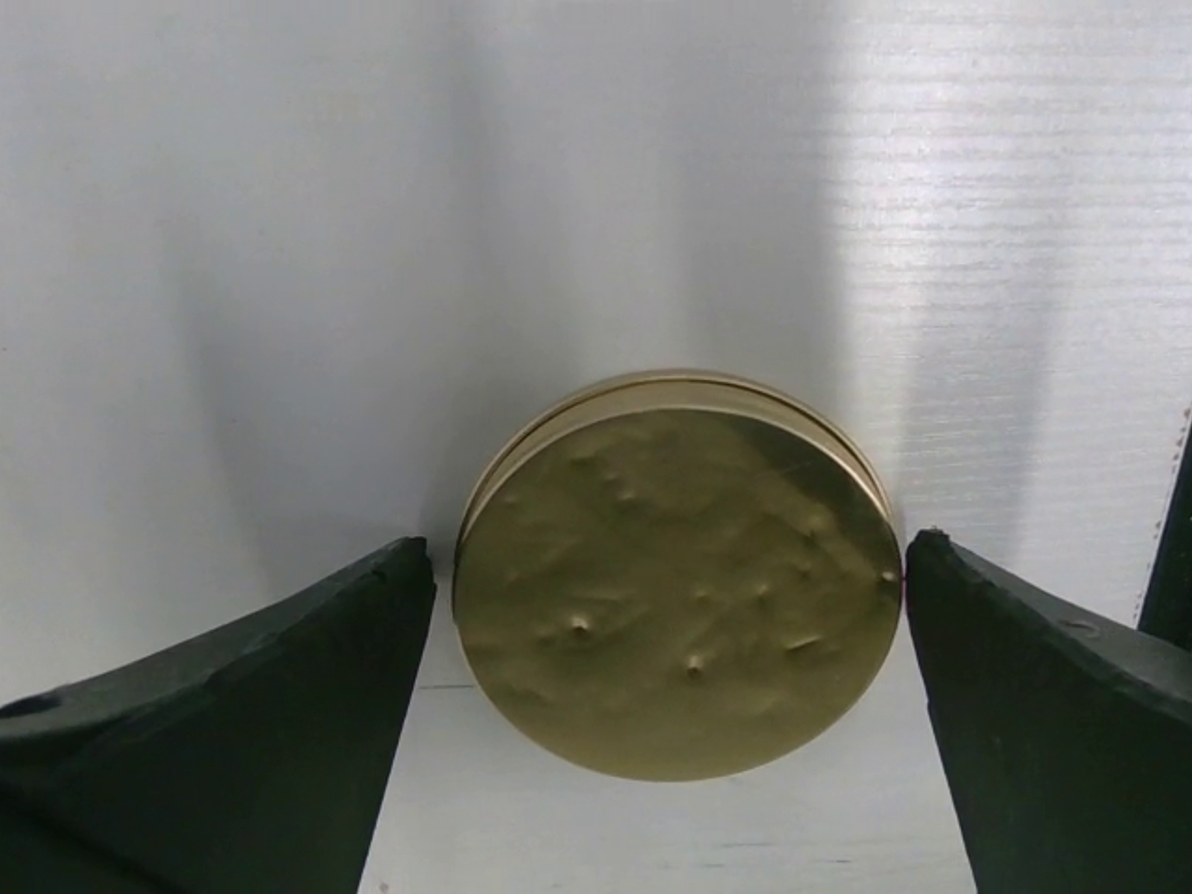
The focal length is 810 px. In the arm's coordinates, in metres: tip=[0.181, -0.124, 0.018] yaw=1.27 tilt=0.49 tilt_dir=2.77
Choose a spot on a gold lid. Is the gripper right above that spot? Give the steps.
Gold lid: at (680, 563)
Where the gripper would land: (666, 550)
Offset right in the image ≈ 0.003 m
Offset up in the image ≈ 0.004 m
Image right, in the arm's axes = (cos(yaw), sin(yaw)) = (cos(1.27), sin(1.27)) = (0.296, 0.955)
Image up, in the arm's axes = (-sin(yaw), cos(yaw)) = (-0.955, 0.296)
Move = offset right * image right + offset up * image up = 0.003 * (0.296, 0.955) + 0.004 * (-0.955, 0.296) = (-0.003, 0.004) m
Target = tip + move = (0.181, -0.124) + (-0.003, 0.004) = (0.178, -0.120) m
Distance to move = sqrt((-0.003)^2 + 0.004^2) = 0.005 m
Lined up (within 0.02 m)? 0.005 < 0.02, so yes
